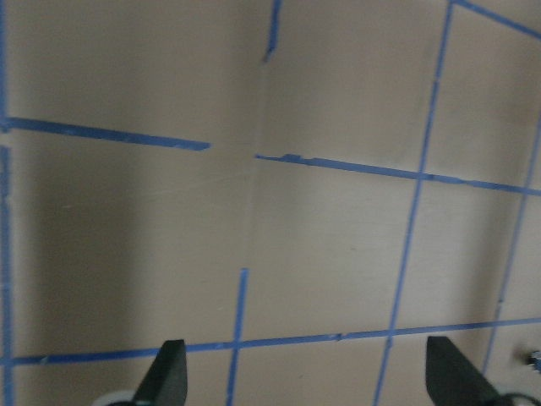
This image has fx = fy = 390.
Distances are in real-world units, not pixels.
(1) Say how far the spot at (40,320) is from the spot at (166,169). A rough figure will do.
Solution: around 20 centimeters
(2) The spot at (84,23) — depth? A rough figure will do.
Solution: around 35 centimeters
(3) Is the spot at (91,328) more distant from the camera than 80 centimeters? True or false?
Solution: false
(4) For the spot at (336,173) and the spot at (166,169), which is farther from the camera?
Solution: the spot at (336,173)
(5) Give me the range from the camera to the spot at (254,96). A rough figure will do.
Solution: around 43 centimeters
